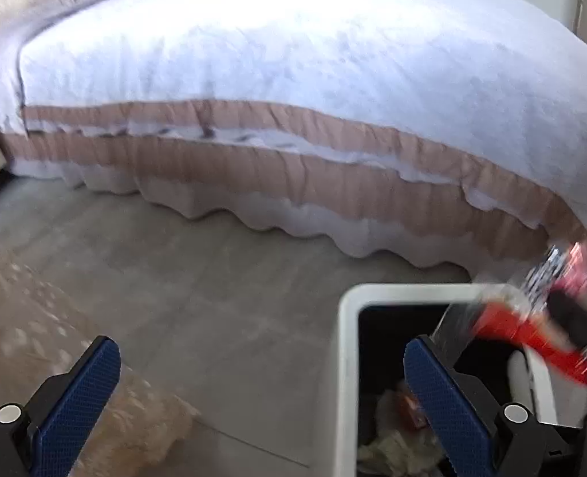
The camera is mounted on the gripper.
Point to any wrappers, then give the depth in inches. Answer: (521,326), 5.5 inches
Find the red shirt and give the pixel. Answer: I can't tell, because I don't see any red shirt.
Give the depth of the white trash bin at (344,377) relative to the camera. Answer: about 10.4 inches
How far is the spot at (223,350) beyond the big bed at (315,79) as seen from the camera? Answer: about 5.2 inches
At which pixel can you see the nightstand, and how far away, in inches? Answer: This photo doesn't show any nightstand.
